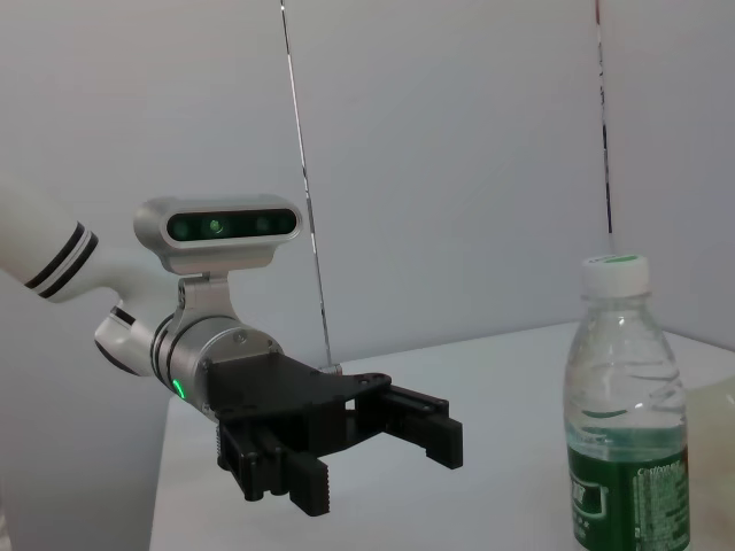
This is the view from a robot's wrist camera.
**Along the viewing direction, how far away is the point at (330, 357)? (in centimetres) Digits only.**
88.4

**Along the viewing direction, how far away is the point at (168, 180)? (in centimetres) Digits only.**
80.3

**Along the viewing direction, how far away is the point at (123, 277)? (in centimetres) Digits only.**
46.5

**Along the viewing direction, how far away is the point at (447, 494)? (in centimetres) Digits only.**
50.3

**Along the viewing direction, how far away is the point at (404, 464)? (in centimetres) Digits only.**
56.1

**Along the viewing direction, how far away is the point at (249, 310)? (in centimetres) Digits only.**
85.1

